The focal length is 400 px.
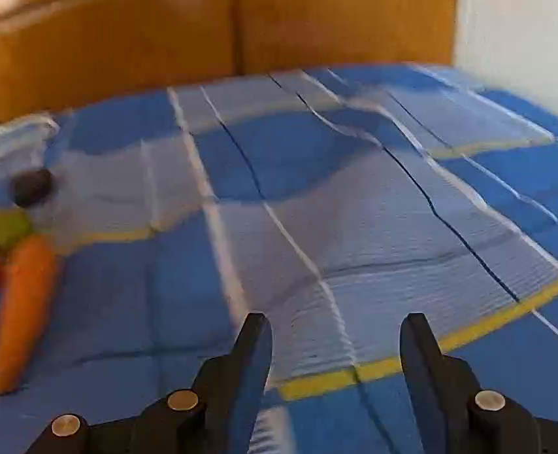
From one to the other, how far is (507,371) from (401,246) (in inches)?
3.64

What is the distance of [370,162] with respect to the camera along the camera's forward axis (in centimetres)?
29.4

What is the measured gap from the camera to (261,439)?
130 mm

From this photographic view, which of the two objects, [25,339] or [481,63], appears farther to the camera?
[481,63]

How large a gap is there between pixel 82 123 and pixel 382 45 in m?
0.444

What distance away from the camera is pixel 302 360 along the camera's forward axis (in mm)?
157

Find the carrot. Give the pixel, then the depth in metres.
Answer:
(21, 316), 0.166 metres

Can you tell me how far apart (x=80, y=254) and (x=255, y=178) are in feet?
0.435

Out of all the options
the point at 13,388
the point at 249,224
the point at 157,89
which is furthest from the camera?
the point at 157,89

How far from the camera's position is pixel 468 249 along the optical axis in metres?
0.202

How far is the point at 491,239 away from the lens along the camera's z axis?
0.207m

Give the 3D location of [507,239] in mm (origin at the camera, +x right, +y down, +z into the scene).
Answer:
(131, 8, 205)

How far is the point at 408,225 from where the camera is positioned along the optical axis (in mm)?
226

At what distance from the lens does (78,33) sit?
42.7 centimetres

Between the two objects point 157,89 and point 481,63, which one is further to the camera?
point 481,63

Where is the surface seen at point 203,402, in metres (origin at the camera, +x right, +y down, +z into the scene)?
(-0.017, 0.037, 0.078)

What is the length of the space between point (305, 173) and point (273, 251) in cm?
8.9

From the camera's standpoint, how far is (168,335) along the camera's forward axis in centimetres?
17.3
